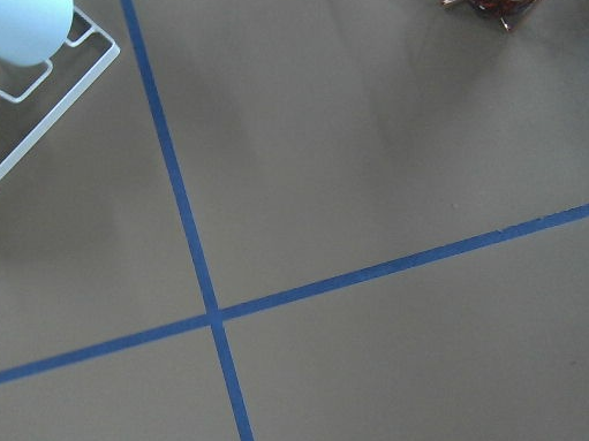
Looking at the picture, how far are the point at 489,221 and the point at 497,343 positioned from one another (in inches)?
3.73

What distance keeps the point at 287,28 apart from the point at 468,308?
0.270 meters

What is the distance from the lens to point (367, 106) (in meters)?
0.441

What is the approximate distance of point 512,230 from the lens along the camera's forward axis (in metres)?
0.426

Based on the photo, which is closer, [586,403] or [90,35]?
[586,403]

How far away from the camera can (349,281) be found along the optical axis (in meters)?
0.422

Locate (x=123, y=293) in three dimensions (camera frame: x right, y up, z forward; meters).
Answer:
(-0.136, -0.058, 0.422)

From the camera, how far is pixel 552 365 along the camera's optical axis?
0.412 meters

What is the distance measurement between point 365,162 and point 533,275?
15.7cm

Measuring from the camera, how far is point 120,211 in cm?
43.1

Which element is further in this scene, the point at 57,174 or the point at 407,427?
the point at 57,174

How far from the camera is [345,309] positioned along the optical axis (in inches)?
16.51

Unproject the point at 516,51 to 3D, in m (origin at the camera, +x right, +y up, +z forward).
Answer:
(0.181, 0.138, 0.446)

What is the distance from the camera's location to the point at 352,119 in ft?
1.443

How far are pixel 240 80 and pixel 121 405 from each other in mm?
278

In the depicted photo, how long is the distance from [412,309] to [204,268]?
0.545 feet

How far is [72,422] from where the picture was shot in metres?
0.409

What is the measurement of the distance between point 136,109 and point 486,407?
1.194 feet

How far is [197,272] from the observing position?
0.424m

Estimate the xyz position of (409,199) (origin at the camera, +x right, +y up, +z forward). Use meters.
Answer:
(0.092, 0.016, 0.431)
